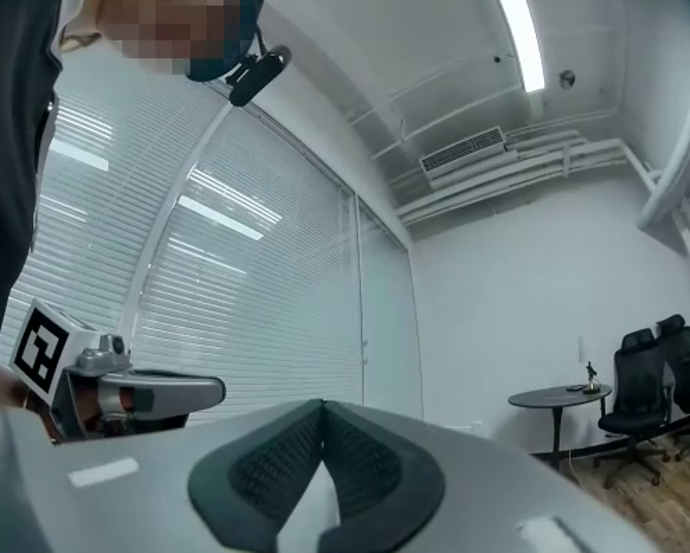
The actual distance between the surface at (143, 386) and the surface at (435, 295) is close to 2.58 m.
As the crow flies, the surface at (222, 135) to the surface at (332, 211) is 0.79 m.
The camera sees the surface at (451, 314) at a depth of 2.17 m.
